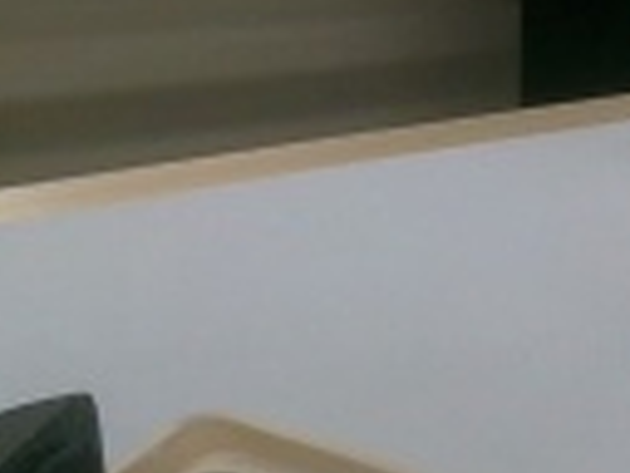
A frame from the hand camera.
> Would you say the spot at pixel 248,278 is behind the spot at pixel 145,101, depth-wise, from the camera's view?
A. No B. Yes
A
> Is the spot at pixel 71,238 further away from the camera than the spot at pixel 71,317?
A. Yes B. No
A
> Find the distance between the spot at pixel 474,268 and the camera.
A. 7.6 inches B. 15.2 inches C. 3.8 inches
B
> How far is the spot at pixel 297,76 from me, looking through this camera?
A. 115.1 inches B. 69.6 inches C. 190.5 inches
B
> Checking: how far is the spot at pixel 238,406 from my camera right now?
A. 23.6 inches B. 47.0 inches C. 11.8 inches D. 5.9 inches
C
